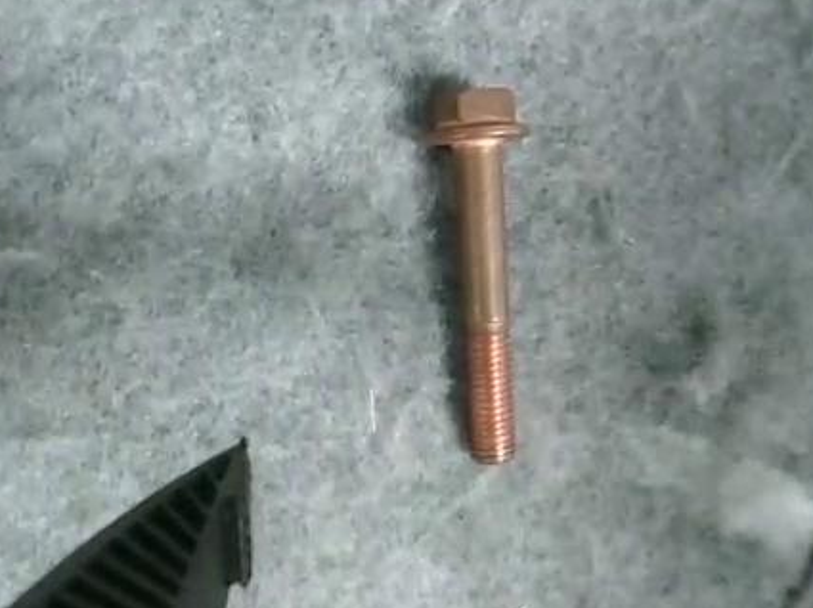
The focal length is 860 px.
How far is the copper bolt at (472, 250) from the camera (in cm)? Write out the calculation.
Actual size ≈ 6.7 cm
Edge pixels: (466, 414), (480, 86)
Apparent size = √((480 − 466)² + (414 − 86)²) = 328 px
Depth = focal length × actual size ÷ apparent size = 860 × 6.7 ÷ 328 = 17.6 cm
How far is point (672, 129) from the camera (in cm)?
18.5
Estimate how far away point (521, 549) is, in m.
0.18
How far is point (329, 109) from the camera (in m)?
0.17
